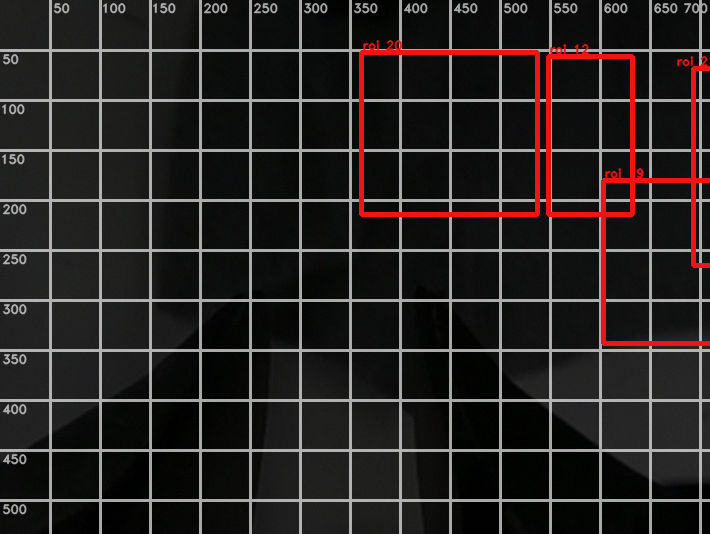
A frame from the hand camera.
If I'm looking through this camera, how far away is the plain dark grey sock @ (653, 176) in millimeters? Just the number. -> 225
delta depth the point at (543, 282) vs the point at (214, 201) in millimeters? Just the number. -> 38
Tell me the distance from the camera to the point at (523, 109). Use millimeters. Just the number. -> 209
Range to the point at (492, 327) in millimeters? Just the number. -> 217
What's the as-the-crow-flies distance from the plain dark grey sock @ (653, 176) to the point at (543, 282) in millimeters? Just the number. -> 36
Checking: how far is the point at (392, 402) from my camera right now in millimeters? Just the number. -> 223
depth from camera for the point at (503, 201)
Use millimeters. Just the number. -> 212
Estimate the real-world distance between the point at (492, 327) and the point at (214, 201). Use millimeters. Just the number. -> 71
